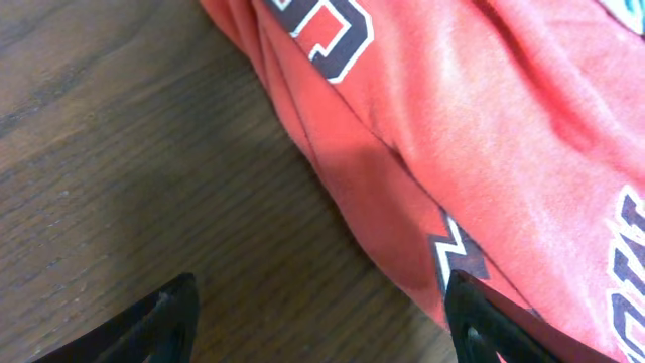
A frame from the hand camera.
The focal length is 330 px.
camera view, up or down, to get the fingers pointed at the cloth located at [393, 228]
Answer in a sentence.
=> In the wrist camera frame, the gripper points at the cloth located at [393, 228] by going up.
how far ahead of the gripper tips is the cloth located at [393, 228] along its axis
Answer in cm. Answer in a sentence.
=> Depth-wise, along the approach, the cloth located at [393, 228] lies in front of the fingers by 2.2 centimetres.
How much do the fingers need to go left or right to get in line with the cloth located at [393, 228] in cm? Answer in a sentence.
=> I need to move sideways to line up with the cloth located at [393, 228], and the move is 2.5 centimetres to the right.
